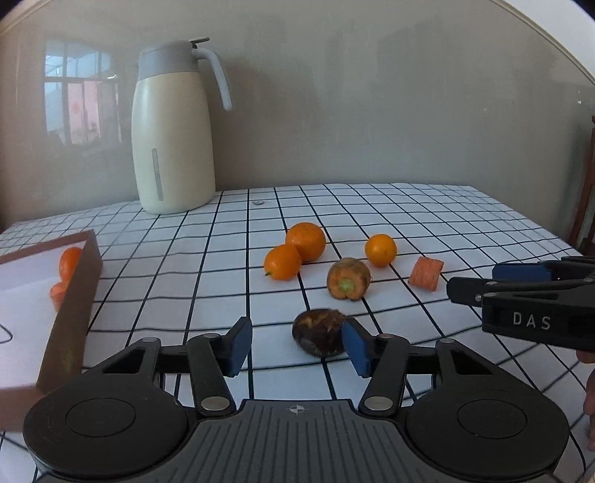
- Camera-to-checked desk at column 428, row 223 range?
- around 36.9 centimeters
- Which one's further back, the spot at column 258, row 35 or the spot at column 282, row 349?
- the spot at column 258, row 35
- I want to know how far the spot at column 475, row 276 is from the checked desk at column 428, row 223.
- around 13.6 centimeters
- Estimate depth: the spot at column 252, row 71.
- around 41.5 centimeters
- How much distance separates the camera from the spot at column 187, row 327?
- around 19.7 centimeters
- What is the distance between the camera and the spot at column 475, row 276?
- around 25.2 centimeters
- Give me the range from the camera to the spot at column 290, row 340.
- around 19.0 centimeters
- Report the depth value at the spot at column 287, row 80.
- around 43.2 centimeters
